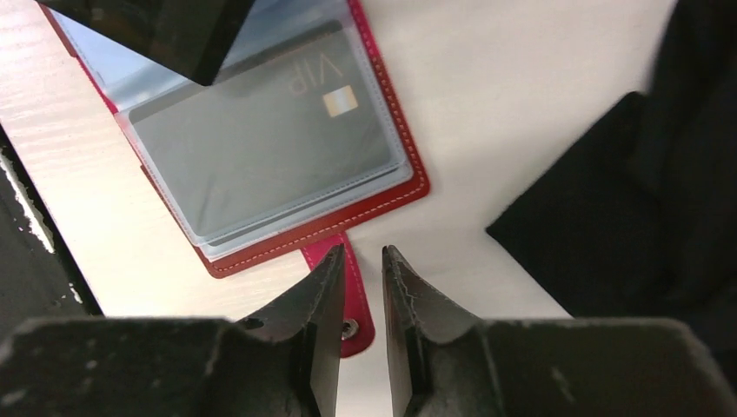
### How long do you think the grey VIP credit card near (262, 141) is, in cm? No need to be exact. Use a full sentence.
Taking its longest dimension, the grey VIP credit card near (262, 141) measures about 9 centimetres.

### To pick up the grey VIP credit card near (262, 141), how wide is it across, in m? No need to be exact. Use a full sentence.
Width-wise, the grey VIP credit card near (262, 141) comes in at 0.06 metres.

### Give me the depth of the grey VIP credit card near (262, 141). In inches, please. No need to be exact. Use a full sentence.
In camera coordinates, the grey VIP credit card near (262, 141) has a depth of 6 inches.

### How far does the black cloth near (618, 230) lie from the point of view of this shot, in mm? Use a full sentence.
From the viewpoint of this photo, the black cloth near (618, 230) is 154 millimetres away.

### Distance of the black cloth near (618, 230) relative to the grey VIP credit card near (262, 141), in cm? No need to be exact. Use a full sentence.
The distance of the grey VIP credit card near (262, 141) from the black cloth near (618, 230) is about 15 centimetres.

